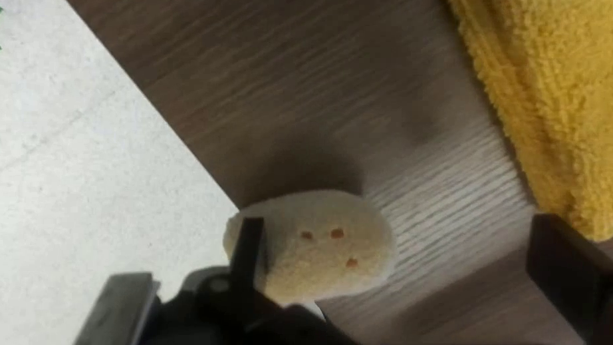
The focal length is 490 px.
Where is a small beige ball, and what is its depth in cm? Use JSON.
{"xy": [322, 246], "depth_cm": 16.1}
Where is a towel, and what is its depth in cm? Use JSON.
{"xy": [609, 74], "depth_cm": 17.1}
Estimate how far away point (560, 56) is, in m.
0.163
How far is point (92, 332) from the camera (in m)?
0.096
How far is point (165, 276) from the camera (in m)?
1.009
